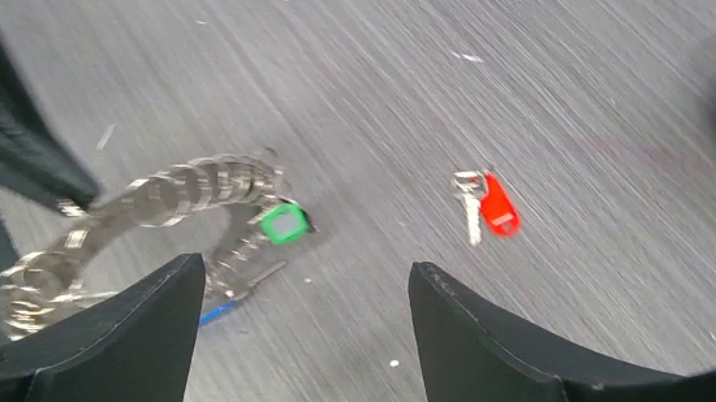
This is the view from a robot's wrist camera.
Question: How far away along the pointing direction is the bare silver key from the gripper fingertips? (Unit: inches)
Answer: 6.6 inches more.

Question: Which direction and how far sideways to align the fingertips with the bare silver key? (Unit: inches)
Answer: Something like 4.6 inches to the right.

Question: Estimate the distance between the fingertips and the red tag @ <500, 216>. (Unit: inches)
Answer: About 9.8 inches.

